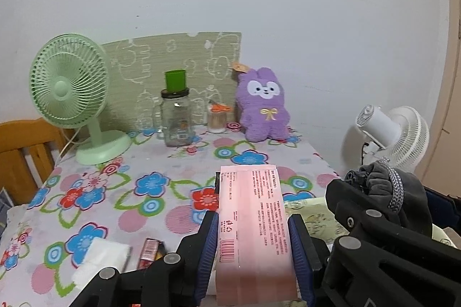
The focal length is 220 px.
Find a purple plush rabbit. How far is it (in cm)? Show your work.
Pixel: (264, 118)
Endpoints: (241, 109), (284, 101)
Apparent span = √((284 − 241)² + (109 − 101)²) = 44 px
True span ≈ 12.0 cm
Distance from the camera = focal length × true span / apparent span = 220 × 12.0 / 44 = 60.0 cm
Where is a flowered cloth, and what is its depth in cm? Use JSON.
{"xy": [156, 191], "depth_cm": 39.0}
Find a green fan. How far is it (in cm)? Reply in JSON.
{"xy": [80, 82], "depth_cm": 32.3}
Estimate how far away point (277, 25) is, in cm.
57.5
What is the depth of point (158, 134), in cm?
60.5
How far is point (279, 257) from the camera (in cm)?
9.9
